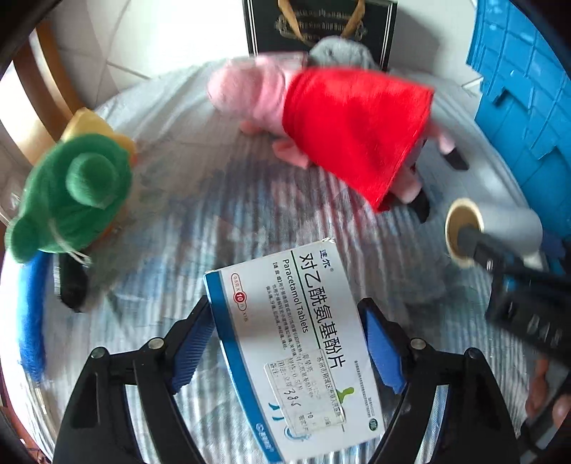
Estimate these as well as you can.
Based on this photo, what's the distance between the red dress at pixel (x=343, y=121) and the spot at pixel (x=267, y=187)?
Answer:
6.9 cm
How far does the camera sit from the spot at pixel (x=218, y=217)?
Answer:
14.1 cm
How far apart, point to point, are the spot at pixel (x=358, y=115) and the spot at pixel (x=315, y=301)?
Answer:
11.0 cm
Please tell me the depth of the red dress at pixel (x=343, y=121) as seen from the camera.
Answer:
12.2 cm
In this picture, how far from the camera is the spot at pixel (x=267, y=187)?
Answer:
15.0 cm
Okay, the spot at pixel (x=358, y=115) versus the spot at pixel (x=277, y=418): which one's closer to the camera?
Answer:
The spot at pixel (x=277, y=418)
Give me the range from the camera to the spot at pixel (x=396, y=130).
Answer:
10.1 cm
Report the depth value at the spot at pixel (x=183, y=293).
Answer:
11.8 cm
